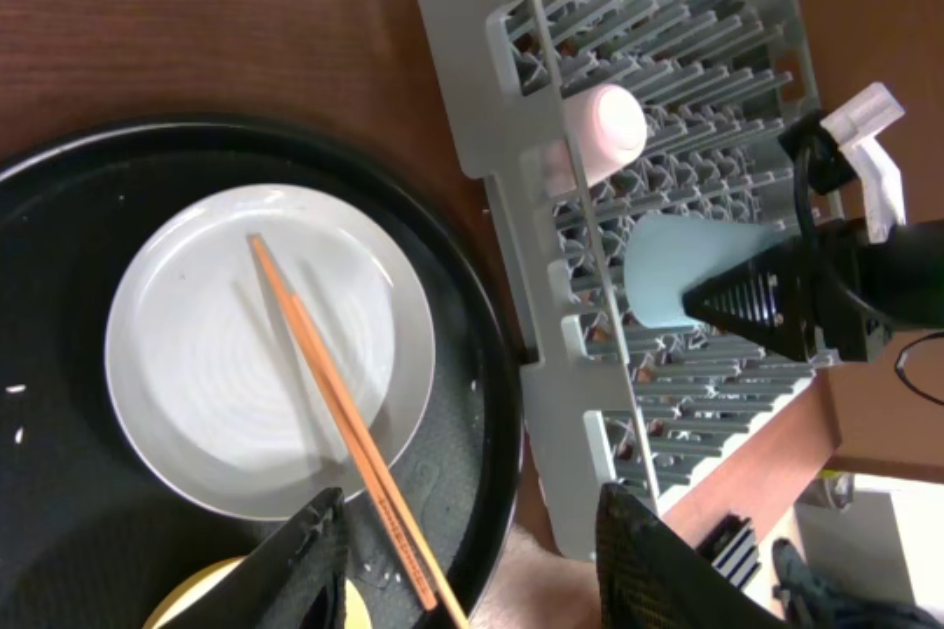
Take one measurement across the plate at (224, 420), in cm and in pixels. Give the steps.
True size ~ 18.3 cm
Edge pixels: (113, 398), (425, 302)
Size in pixels = sqrt((425 - 113)**2 + (398 - 302)**2) = 326 px
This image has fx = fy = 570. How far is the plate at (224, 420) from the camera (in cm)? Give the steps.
Distance from the camera = focal length * true size / size in pixels = 570 * 18.3 / 326 = 32.0 cm
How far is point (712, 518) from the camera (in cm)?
60.7
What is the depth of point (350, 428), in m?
0.331
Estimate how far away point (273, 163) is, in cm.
34.0
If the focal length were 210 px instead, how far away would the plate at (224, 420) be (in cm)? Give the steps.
Distance from the camera = focal length * true size / size in pixels = 210 * 18.3 / 326 = 11.8 cm
